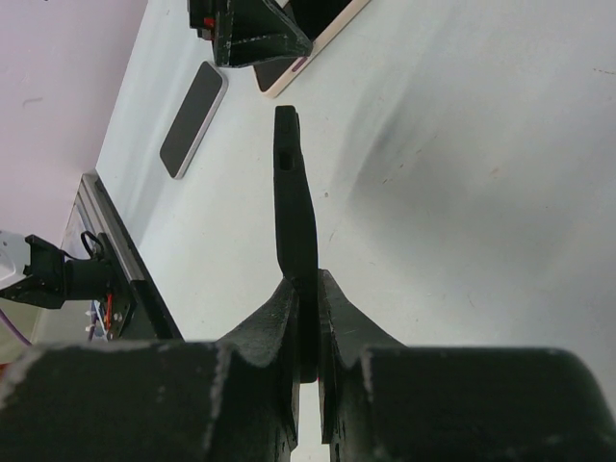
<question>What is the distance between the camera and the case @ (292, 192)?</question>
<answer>5.3 inches or so.</answer>
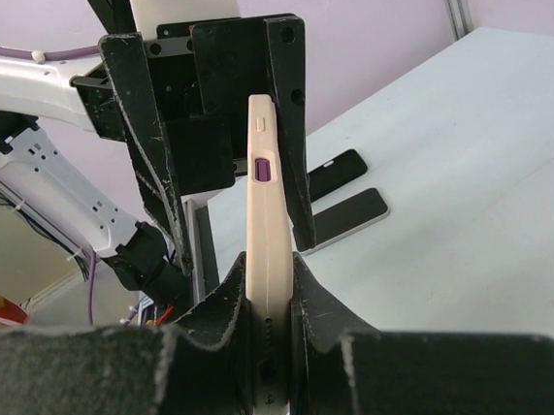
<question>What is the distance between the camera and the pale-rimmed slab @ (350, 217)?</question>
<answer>22.3 inches or so.</answer>
